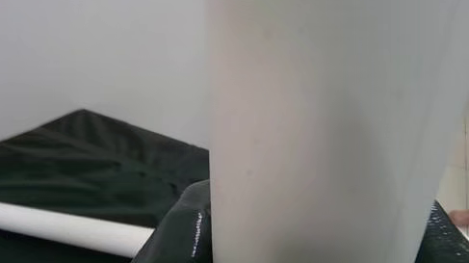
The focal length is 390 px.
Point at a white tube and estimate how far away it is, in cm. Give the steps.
Position in the image: (116, 239)
Endpoints: (47, 239), (52, 212)
Size in pixels = √((52 - 47)² + (239 - 212)²) = 27 px
True size ≈ 2.6 cm
Depth = focal length · true size / size in pixels = 390 · 2.6 / 27 = 37.6 cm
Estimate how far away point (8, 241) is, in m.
0.372
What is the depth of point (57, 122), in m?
0.595
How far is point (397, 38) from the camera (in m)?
0.049
